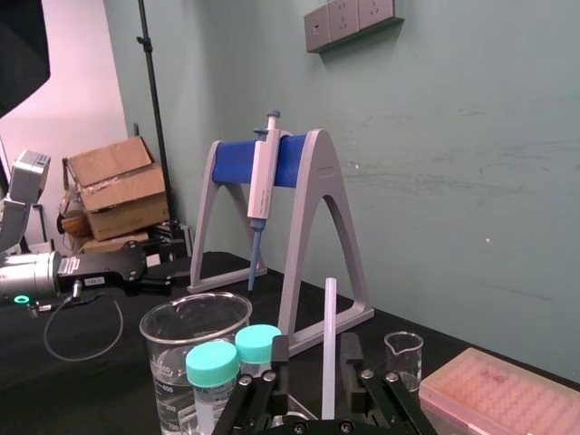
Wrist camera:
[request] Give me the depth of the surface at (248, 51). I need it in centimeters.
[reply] 112.3
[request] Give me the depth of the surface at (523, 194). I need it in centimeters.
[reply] 59.8
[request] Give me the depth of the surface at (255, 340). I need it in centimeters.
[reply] 25.1
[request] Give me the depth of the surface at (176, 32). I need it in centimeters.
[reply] 150.5
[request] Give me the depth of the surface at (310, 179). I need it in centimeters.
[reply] 42.7
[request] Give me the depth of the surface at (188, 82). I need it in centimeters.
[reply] 150.9
